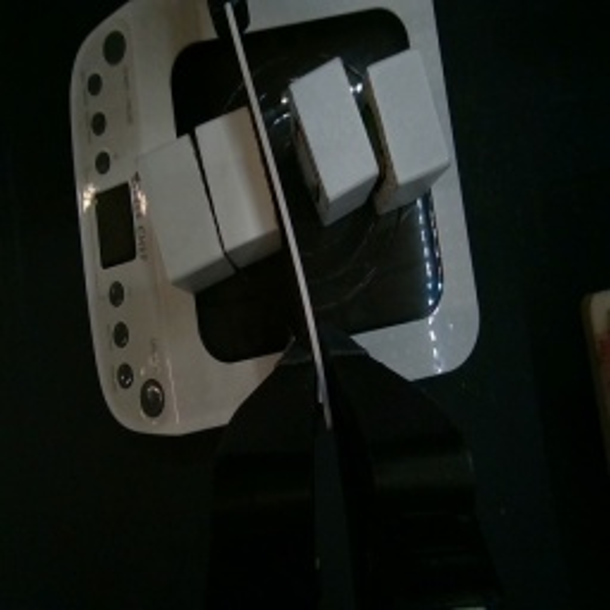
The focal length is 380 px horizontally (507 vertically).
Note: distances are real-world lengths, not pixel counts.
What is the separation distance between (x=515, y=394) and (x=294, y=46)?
0.583 ft

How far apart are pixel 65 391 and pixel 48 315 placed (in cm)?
3.0

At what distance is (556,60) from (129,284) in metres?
0.251

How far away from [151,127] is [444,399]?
177 millimetres

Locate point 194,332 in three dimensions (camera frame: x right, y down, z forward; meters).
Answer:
(-0.052, 0.010, 0.172)

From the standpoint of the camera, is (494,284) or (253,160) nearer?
(253,160)

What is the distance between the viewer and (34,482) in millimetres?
180

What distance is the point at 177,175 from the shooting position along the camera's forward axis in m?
0.143

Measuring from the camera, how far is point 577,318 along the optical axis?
0.667ft

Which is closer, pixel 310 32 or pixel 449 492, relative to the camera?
pixel 449 492

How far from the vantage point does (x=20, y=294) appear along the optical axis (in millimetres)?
187

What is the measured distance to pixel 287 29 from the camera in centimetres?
18.6

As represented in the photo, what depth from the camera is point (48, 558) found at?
178mm

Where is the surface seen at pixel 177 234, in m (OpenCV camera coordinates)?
(-0.049, -0.020, 0.142)

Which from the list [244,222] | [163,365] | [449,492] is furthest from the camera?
[163,365]

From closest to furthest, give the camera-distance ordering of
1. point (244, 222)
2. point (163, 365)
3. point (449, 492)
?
point (449, 492) → point (244, 222) → point (163, 365)

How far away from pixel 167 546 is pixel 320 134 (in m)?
0.160

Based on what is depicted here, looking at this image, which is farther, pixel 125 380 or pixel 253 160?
pixel 125 380

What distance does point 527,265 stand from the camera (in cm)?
20.4

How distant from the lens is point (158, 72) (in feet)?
0.584

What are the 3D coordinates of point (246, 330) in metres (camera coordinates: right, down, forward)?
(-0.029, 0.010, 0.178)

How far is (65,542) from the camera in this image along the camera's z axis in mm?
179

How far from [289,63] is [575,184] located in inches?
6.57
